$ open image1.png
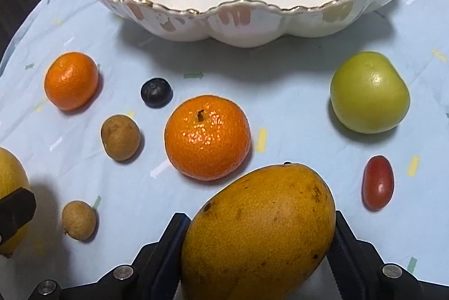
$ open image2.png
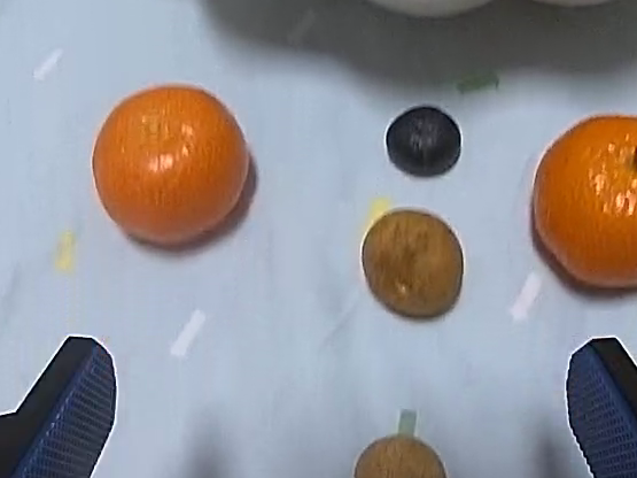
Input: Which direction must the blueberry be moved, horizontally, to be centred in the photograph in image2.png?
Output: left
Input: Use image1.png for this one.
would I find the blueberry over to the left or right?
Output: left
